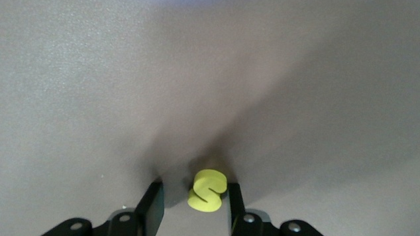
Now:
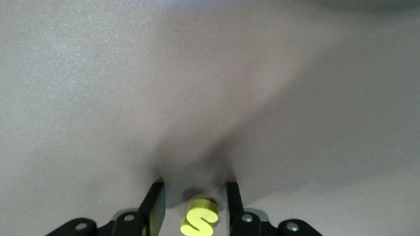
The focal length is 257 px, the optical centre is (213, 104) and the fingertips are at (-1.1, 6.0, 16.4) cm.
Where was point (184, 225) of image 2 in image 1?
[191, 197]
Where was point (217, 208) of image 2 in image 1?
[225, 180]
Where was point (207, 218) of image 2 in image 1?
[215, 188]
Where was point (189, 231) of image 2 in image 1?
[196, 203]
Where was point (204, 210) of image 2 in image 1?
[211, 179]
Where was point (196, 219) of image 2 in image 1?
[203, 190]
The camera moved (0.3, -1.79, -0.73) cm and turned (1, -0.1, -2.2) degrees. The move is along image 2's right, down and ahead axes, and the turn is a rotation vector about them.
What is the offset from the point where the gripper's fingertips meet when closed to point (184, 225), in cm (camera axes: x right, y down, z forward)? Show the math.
Same point in image 1: (191, 197)
Lens distortion: small
Corrected for the turn = (191, 197) rotated by (-1, 0.1, 2.2) degrees = (188, 201)
Parallax in y = 201 - 225 = -24 px
Pixels from centre = 201 - 104 = 97 px
Depth = (focal length × move down - pixels from centre × move ahead) / parallax = (257 × (-1.79) - 97 × (-0.73)) / (-24) = (-460.03 - (-70.81)) / (-24) = -389.22 / (-24) = 16.2 cm
Right of the camera = (x - centre x) × depth / focal length = (184 - 213) × 16.2 / 257 = -1.8 cm
Down from the camera = (y - centre y) × depth / focal length = (225 - 104) × 16.2 / 257 = 7.6 cm
From the fingertips = (right, down, depth) - fingertips = (-1.8, 7.6, 16.2) - (-1.1, 6.0, 16.4) = (-0.7, 1.6, -0.2) cm
Would closing now pinch that exact spot? maybe
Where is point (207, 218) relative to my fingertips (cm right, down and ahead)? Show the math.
Same point in image 1: (215, 188)
Lens distortion: small
Corrected for the turn = (215, 188) rotated by (-1, 0.1, 2.2) degrees = (212, 193)
Parallax in y = 193 - 218 = -25 px
Pixels from centre = 193 - 104 = 89 px
Depth = (focal length × move down - pixels from centre × move ahead) / parallax = (257 × (-1.79) - 89 × (-0.73)) / (-25) = (-460.03 - (-64.97)) / (-25) = -395.06 / (-25) = 15.8 cm
Right of the camera = (x - centre x) × depth / focal length = (207 - 213) × 15.8 / 257 = -0.4 cm
Down from the camera = (y - centre y) × depth / focal length = (218 - 104) × 15.8 / 257 = 7.0 cm
From the fingertips = (right, down, depth) - fingertips = (-0.4, 7.0, 15.8) - (-1.1, 6.0, 16.4) = (0.7, 1.0, -0.6) cm
Would closing now pinch that exact spot? maybe
